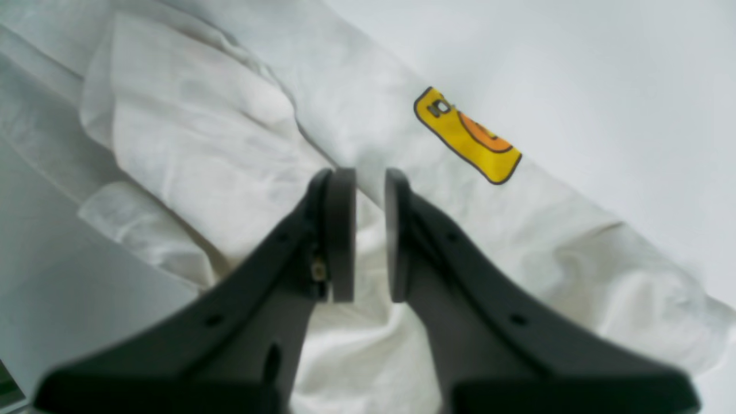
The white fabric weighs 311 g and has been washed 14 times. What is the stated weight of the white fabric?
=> The stated weight of the white fabric is 311 g.
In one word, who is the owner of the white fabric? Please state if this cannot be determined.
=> Unknown
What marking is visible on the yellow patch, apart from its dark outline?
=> A rounded orange shape
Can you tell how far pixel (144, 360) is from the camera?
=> 0.048m.
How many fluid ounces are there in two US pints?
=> 32 US fluid ounces
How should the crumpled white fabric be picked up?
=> It should be pinched gently at a raised fold and lifted slowly to avoid snagging.
